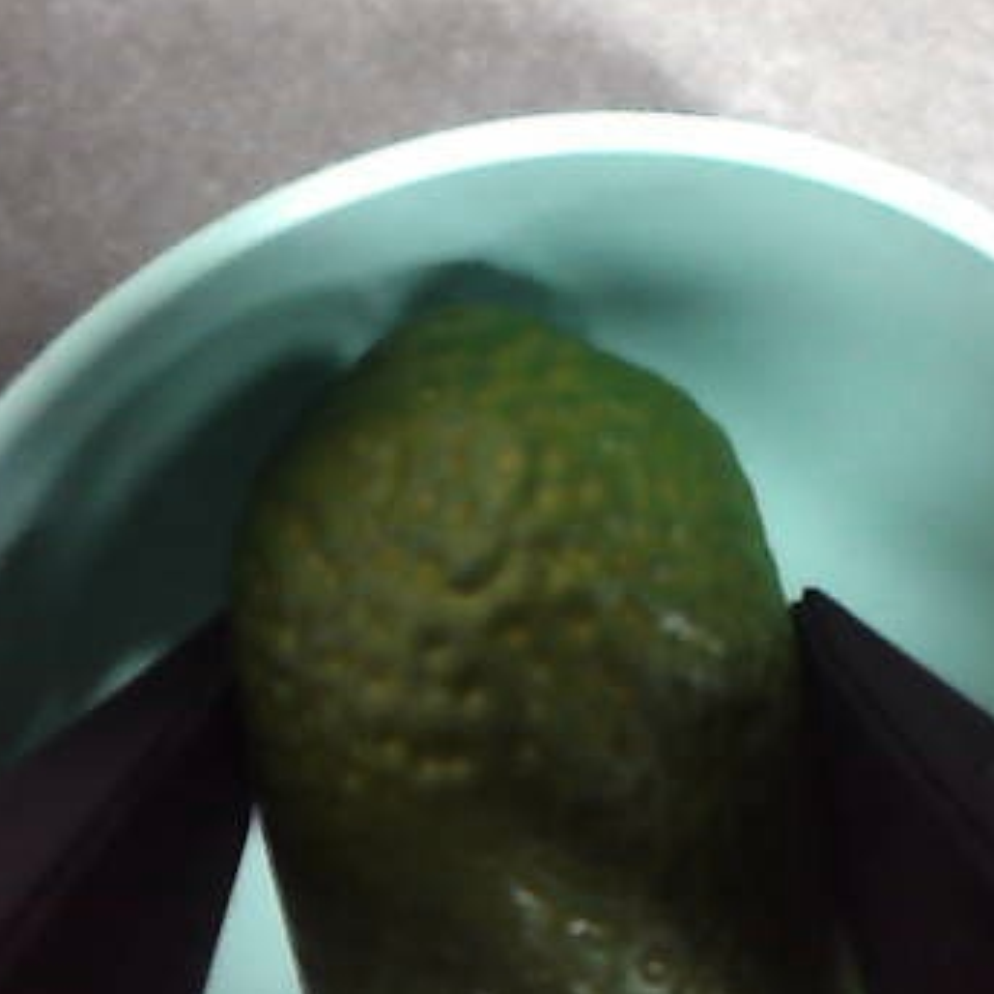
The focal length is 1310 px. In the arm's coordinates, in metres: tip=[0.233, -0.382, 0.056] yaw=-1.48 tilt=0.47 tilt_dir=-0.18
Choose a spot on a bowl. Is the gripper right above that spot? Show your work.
Bowl: at (969, 444)
Where the gripper would land: (542, 633)
Gap right in the image ≈ 0.043 m
Gap up in the image ≈ 0.017 m
Image right, in the arm's axes = (cos(yaw), sin(yaw)) = (cos(-1.48), sin(-1.48)) = (0.091, -0.996)
Image up, in the arm's axes = (-sin(yaw), cos(yaw)) = (0.996, 0.091)
Move = gap right · image right + gap up · image up = 0.043 · (0.091, -0.996) + 0.017 · (0.996, 0.091) = (0.021, -0.041) m
New position = tip + move = (0.233, -0.382) + (0.021, -0.041) = (0.254, -0.423) m
Length of the move = √(0.021² + (-0.041)²) = 0.046 m
Lined up (within 0.02 m)? 0.046 ≥ 0.02, so no
